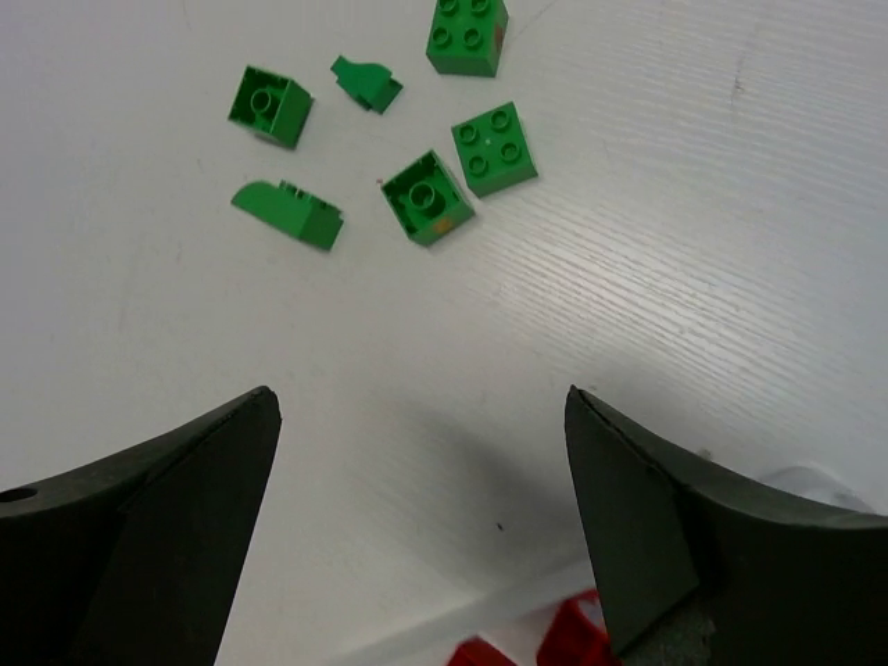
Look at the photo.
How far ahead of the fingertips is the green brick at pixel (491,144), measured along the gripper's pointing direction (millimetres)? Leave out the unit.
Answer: 147
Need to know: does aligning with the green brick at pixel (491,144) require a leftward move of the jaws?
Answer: no
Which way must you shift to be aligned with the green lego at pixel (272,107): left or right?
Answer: left
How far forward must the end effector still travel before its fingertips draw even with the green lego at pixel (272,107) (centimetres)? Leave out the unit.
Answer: 19.8
